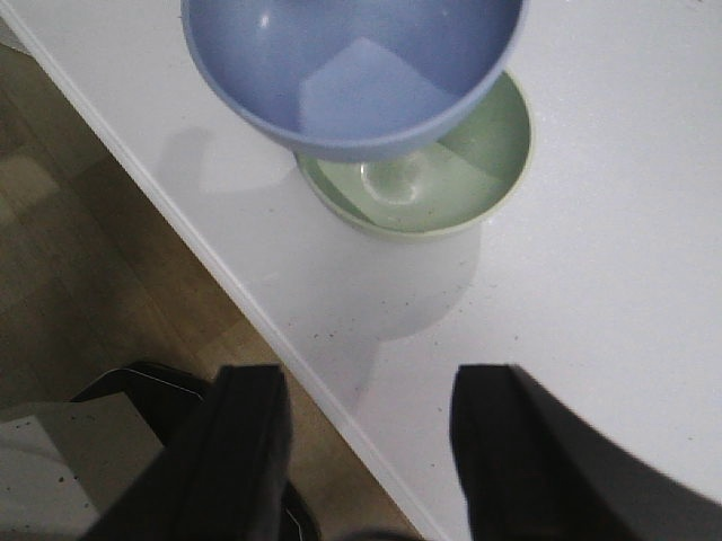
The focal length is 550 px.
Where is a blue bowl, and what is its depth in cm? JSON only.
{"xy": [342, 79], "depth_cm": 28.0}
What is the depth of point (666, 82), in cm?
39.5
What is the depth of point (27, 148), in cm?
130.8
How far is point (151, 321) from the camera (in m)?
1.160
